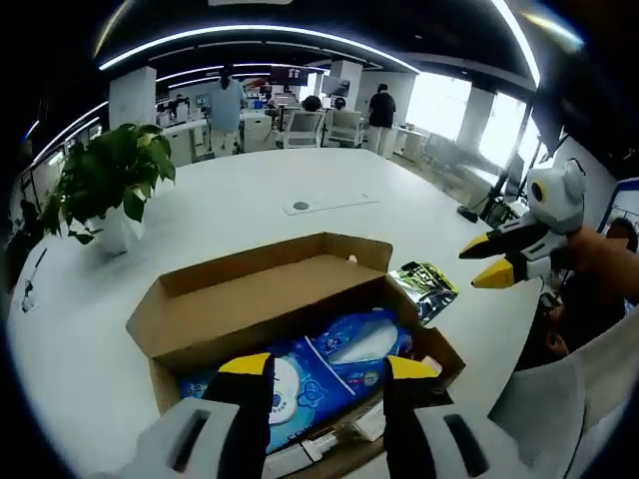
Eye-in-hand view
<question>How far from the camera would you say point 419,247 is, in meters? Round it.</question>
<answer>About 0.5 m from the camera.</answer>
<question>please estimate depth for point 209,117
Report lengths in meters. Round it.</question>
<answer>I'd estimate 1.7 m.</answer>
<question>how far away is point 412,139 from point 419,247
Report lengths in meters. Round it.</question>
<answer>approx 4.4 m</answer>
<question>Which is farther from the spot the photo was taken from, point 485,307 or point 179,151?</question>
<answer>Looks like point 179,151.</answer>
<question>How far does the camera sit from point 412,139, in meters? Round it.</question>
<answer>Around 3.7 m.</answer>
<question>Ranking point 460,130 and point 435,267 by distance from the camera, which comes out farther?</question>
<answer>Point 460,130, I'd say.</answer>
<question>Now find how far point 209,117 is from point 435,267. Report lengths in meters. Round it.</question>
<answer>Just about 2.7 m.</answer>
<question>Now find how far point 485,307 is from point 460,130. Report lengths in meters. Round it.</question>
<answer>Looks like 4.6 m.</answer>
